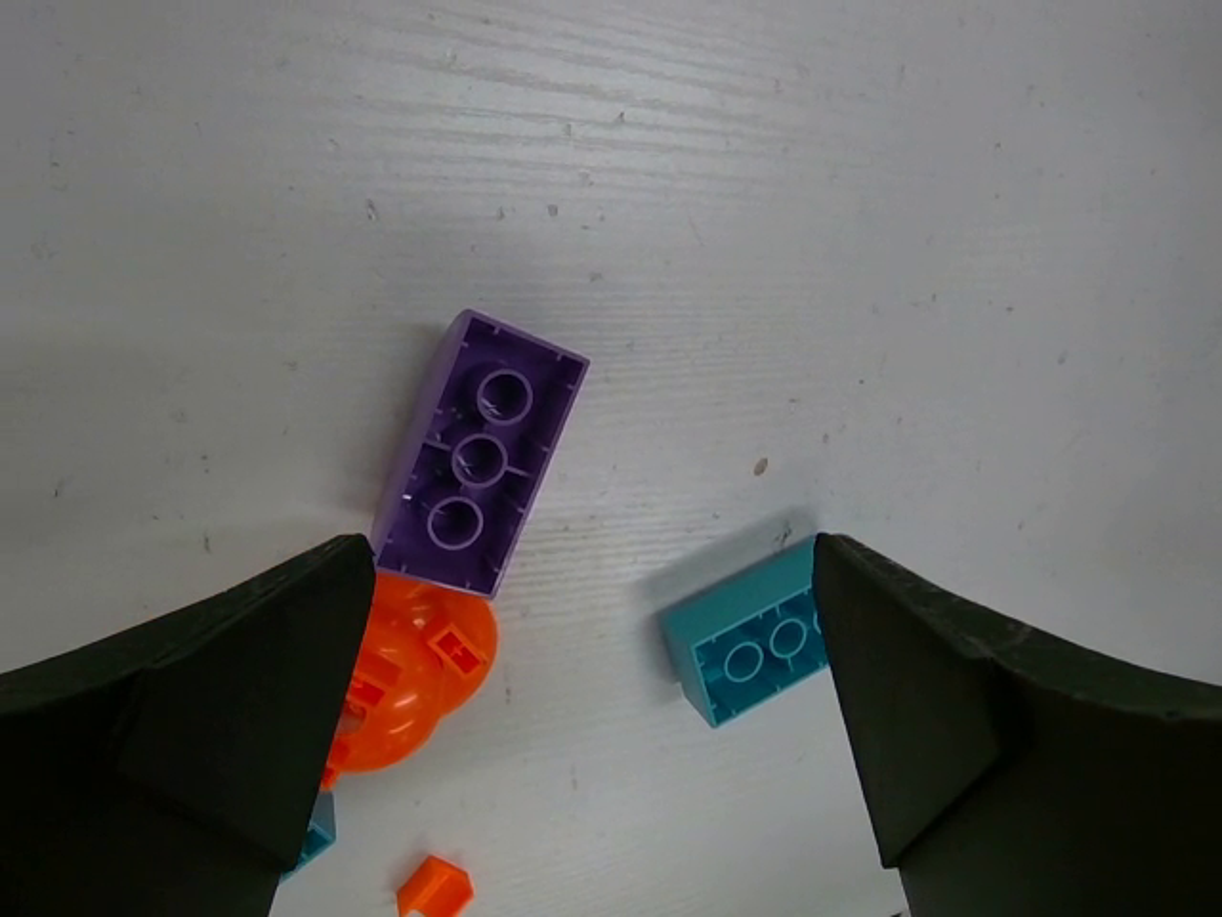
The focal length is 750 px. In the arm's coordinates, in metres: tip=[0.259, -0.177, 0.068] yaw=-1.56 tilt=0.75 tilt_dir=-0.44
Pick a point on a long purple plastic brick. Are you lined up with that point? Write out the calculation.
Long purple plastic brick: at (499, 392)
Spot straight below the gripper: (537, 505)
Error right in the image: about -0.008 m
Error up in the image: about 0.027 m
Image right, in the arm's axes = (cos(yaw), sin(yaw)) = (cos(-1.56), sin(-1.56)) = (0.011, -1.000)
Image up, in the arm's axes = (-sin(yaw), cos(yaw)) = (1.000, 0.011)
Move = error right * image right + error up * image up = -0.008 * (0.011, -1.000) + 0.027 * (1.000, 0.011) = (0.027, 0.008) m
Goal = tip + move = (0.259, -0.177) + (0.027, 0.008) = (0.286, -0.169) m
Distance to move = sqrt(0.027^2 + 0.008^2) = 0.028 m
Lined up (within 0.02 m)? 0.028 >= 0.02, so no
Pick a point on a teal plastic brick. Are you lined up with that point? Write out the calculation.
Teal plastic brick: at (745, 639)
Spot straight below the gripper: (537, 505)
Error right in the image: about 0.063 m
Error up in the image: about -0.050 m
Image right, in the arm's axes = (cos(yaw), sin(yaw)) = (cos(-1.56), sin(-1.56)) = (0.011, -1.000)
Image up, in the arm's axes = (-sin(yaw), cos(yaw)) = (1.000, 0.011)
Move = error right * image right + error up * image up = 0.063 * (0.011, -1.000) + (-0.050) * (1.000, 0.011) = (-0.049, -0.064) m
Goal = tip + move = (0.259, -0.177) + (-0.049, -0.064) = (0.210, -0.241) m
Distance to move = sqrt((-0.049)^2 + (-0.064)^2) = 0.081 m
Lined up (within 0.02 m)? 0.081 >= 0.02, so no
